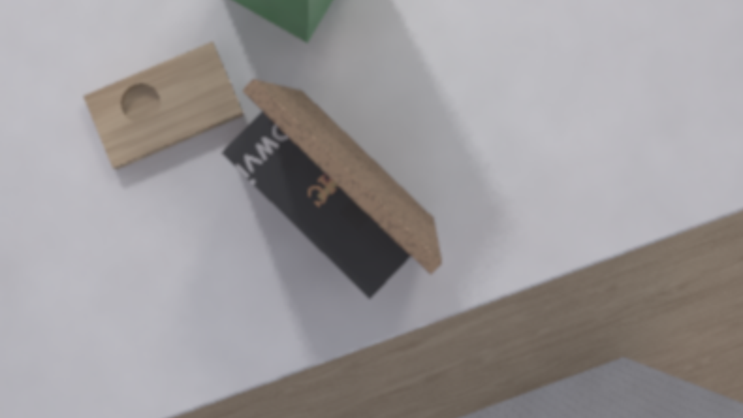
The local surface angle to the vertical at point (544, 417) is 0°.
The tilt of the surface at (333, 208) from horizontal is 0°.
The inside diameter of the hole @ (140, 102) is 0.028 m.
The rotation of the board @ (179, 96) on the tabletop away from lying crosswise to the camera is 24°.
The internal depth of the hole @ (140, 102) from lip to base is 0.009 m.
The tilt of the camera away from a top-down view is 5°.
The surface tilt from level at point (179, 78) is 0°.
